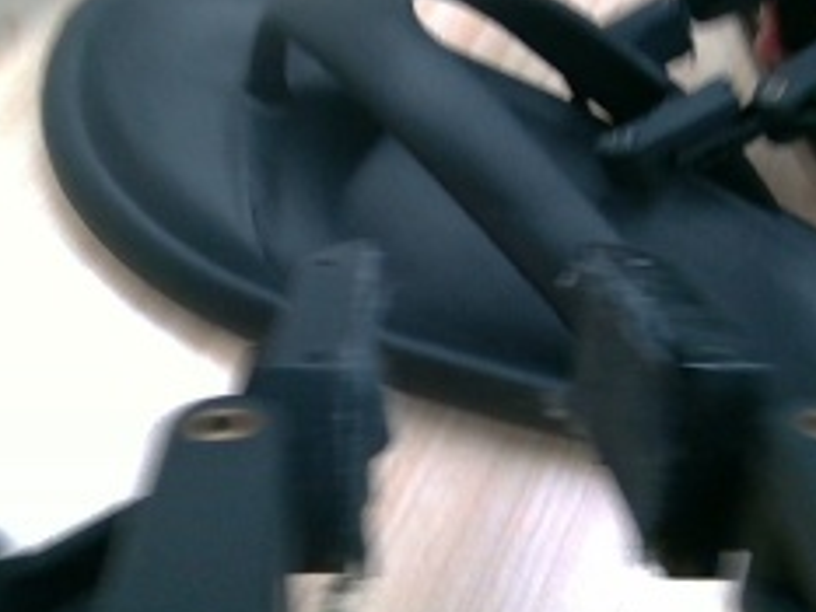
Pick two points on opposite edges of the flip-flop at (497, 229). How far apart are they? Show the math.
Physical size ≈ 11.3 cm
Endpoints: (442, 396), (571, 11)
Apparent size = √((571 − 442)² + (396 − 11)²) = 406 px
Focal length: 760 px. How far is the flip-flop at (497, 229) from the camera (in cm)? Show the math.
Depth = focal length × physical size / apparent size = 760 × 11.3 / 406 = 21.2 cm
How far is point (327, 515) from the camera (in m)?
0.079
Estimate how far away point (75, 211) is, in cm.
20.1
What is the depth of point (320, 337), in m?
0.084
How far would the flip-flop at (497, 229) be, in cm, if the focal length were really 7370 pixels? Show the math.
Depth = focal length × physical size / apparent size = 7370 × 11.3 / 406 = 205.1 cm
